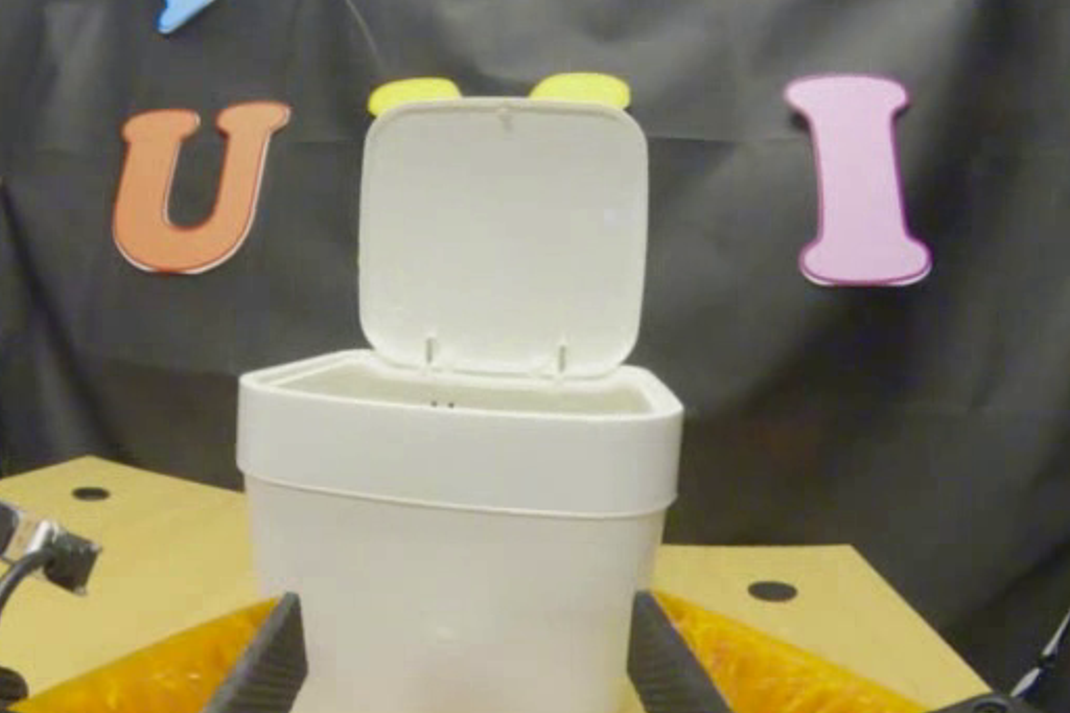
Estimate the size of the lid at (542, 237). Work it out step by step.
Actual size ≈ 19.1 cm
Opposite edges: (358, 237), (644, 237)
Apparent size = 644 - 358 = 286 px
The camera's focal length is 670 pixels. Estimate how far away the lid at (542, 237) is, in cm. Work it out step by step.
Distance from the camera = focal length × actual size / apparent size = 670 × 19.1 / 286 = 44.7 cm
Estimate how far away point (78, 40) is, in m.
0.98
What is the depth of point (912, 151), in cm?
66.7
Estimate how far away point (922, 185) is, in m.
0.66
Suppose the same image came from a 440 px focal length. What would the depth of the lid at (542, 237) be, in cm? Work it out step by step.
Distance from the camera = focal length × actual size / apparent size = 440 × 19.1 / 286 = 29.4 cm
